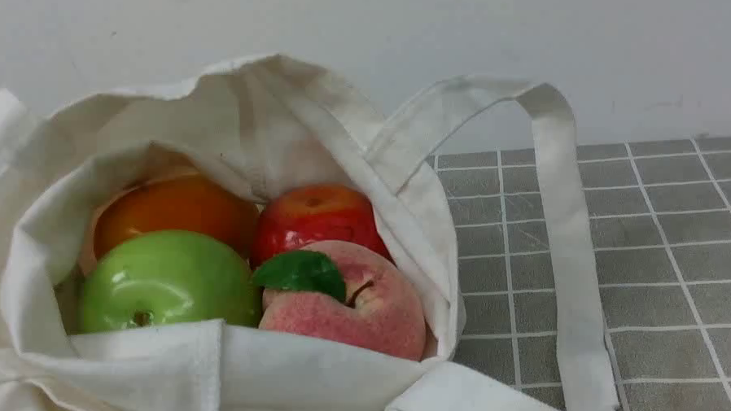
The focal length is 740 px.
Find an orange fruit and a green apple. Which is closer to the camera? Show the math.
Orange fruit: at (174, 207), depth ≈ 32.8 cm
Green apple: at (165, 283), depth ≈ 28.0 cm
Comparison: 28.0 < 32.8
Closer: green apple
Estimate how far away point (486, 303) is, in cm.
39.1
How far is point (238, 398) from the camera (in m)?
0.252
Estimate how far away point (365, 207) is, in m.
0.334
